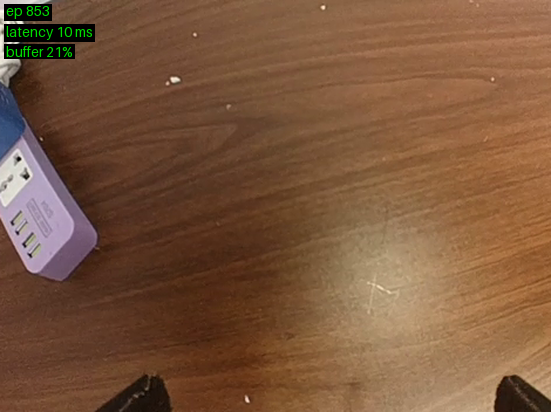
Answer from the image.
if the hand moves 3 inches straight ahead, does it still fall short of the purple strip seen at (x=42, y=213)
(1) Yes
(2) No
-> 1
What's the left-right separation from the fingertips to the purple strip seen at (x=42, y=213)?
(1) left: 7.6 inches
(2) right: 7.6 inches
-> 1
